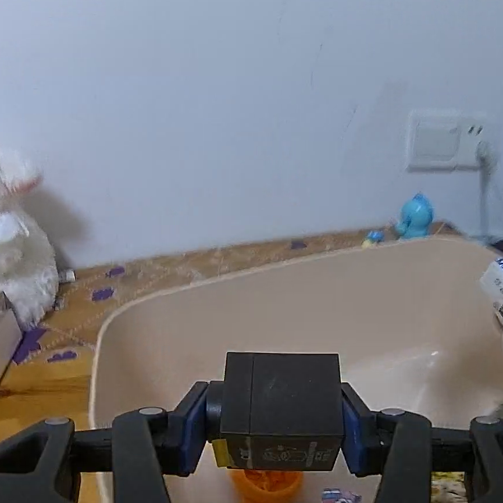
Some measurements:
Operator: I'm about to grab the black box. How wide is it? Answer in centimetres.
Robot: Approx. 3.5 centimetres
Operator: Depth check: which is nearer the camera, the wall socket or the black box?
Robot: The black box
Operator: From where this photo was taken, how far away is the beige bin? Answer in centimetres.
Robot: Approx. 35.9 centimetres
